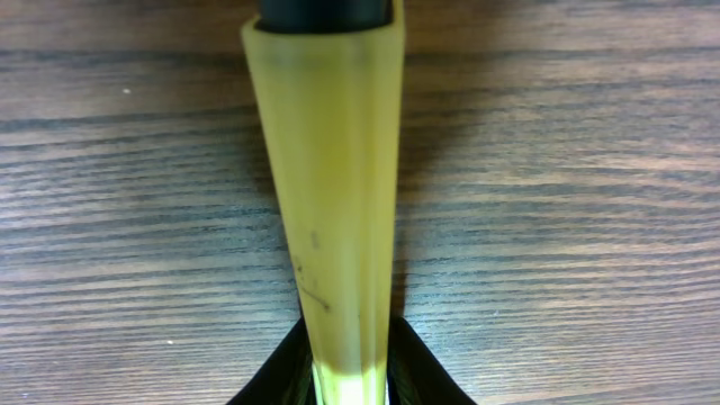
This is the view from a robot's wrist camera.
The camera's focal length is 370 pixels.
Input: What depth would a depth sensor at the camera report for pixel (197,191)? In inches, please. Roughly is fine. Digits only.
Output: 3
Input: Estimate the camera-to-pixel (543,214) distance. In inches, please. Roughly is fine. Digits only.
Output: 3
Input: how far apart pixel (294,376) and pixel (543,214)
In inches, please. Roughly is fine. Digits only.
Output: 2
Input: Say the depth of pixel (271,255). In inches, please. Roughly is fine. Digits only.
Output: 3
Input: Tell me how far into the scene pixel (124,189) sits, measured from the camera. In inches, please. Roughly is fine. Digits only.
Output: 3
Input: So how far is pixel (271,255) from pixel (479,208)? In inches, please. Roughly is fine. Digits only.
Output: 2
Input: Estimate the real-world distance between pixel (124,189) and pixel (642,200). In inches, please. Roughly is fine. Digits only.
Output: 4
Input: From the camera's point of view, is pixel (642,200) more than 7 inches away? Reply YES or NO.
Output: NO
